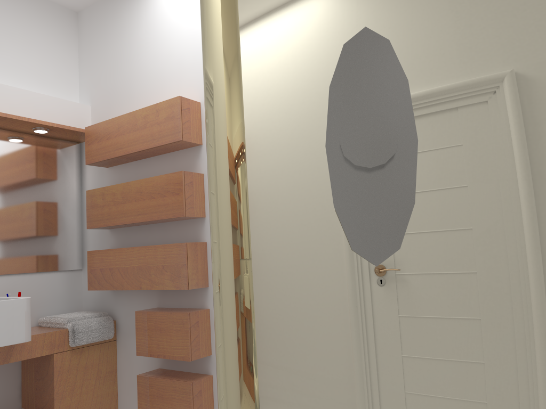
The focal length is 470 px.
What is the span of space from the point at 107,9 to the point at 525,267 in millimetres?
3546

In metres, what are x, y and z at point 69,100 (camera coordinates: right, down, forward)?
(-1.42, -0.73, 3.31)

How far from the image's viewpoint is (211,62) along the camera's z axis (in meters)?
0.22

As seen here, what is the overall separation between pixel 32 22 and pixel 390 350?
360 cm

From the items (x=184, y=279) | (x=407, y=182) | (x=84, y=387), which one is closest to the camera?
(x=407, y=182)

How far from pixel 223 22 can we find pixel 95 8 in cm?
357

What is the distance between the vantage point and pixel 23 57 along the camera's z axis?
10.1 feet

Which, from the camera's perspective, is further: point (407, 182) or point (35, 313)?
point (35, 313)

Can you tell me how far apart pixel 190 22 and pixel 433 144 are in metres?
2.81

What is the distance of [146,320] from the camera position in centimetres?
261

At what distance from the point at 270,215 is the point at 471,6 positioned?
0.13 m

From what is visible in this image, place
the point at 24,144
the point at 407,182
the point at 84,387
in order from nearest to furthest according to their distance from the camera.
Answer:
the point at 407,182 < the point at 84,387 < the point at 24,144

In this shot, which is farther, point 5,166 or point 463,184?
point 5,166

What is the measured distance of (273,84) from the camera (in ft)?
0.75

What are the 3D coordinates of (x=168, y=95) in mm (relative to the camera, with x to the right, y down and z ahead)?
(-629, -655, 2838)

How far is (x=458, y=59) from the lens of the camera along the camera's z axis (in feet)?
0.71

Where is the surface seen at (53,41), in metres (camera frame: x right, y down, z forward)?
(-1.51, -1.12, 3.25)

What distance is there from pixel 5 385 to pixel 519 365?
322cm

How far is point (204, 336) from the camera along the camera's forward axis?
2.51 metres

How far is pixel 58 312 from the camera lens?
3.08 metres

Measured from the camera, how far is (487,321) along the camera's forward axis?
0.20 metres

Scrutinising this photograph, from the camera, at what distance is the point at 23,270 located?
291 centimetres
